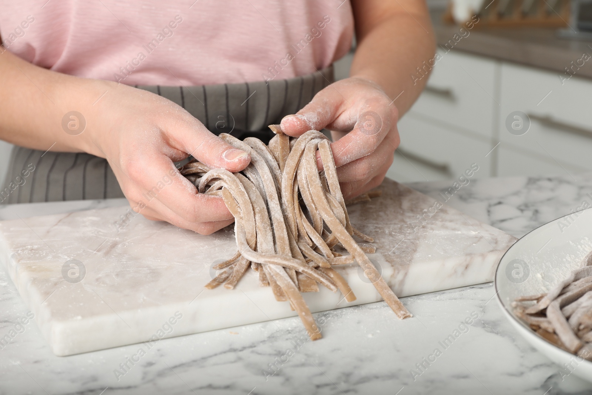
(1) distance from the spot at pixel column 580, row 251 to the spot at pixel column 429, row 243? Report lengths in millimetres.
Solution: 138 millimeters
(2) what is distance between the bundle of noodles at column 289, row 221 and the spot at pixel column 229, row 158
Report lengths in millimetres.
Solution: 80 millimeters
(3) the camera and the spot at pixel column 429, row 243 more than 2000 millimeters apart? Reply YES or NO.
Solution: NO
